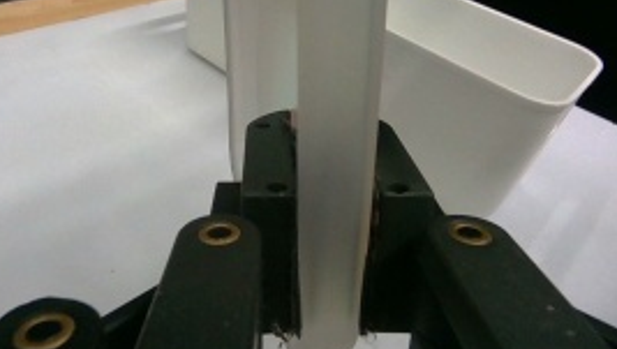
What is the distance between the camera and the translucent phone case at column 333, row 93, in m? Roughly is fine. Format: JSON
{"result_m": 0.07}

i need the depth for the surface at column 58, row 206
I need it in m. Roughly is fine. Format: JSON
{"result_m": 0.25}

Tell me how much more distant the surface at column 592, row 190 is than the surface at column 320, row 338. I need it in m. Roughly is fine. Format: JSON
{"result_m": 0.29}

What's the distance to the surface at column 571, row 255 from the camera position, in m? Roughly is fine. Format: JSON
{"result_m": 0.32}

